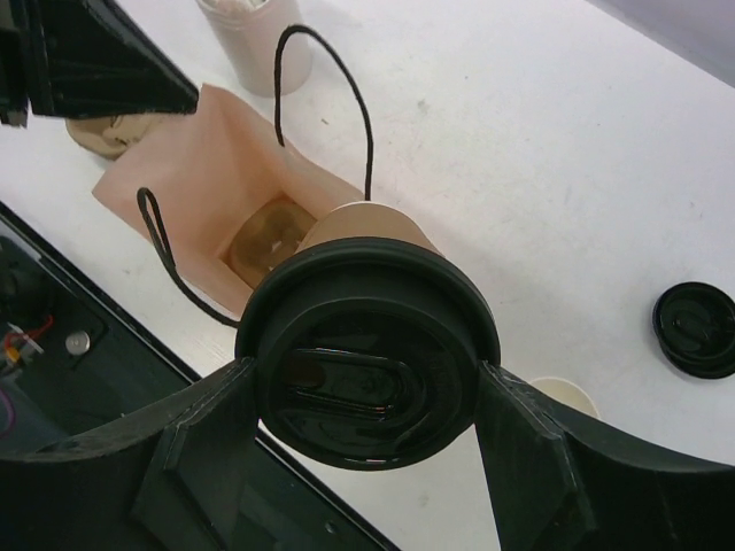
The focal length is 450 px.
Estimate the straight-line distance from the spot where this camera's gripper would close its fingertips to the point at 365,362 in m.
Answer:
0.014

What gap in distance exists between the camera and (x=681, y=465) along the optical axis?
0.042 m

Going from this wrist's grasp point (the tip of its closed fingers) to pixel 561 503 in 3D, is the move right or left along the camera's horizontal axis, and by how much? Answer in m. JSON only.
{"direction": "right", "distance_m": 0.029}

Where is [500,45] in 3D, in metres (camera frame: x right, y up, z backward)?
(0.180, 0.305, -0.598)

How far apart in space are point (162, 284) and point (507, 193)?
17.60 inches

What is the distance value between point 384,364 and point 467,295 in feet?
0.109

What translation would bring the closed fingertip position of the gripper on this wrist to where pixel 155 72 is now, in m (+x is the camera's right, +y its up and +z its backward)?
(-0.120, 0.136, -0.113)

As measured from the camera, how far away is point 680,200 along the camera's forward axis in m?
0.547

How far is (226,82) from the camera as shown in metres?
0.611

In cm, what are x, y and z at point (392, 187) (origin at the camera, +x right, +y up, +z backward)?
(3.4, 10.9, -57.2)

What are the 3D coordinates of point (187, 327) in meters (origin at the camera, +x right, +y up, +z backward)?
(-0.219, -0.067, -0.557)

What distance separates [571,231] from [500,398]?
1.689 feet

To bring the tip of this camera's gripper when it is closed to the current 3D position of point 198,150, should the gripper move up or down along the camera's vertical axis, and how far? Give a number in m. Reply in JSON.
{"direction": "up", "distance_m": 0.121}

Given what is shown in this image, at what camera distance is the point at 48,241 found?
58.8 cm

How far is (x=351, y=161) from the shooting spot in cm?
58.1

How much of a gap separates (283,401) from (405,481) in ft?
1.383

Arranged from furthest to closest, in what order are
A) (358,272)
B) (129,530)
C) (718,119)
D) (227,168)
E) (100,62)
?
(718,119) > (227,168) > (100,62) > (358,272) > (129,530)

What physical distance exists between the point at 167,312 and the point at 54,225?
20.1 centimetres

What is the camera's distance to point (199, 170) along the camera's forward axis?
0.388m

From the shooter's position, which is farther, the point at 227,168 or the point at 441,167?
the point at 441,167

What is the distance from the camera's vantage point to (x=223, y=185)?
433mm

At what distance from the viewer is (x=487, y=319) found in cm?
14.2

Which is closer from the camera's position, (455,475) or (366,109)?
(455,475)

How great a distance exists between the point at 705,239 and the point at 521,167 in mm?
234

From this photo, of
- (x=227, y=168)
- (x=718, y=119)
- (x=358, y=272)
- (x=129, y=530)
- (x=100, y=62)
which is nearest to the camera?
(x=129, y=530)

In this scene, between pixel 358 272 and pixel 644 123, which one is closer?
pixel 358 272

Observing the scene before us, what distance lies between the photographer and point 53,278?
1.876 feet
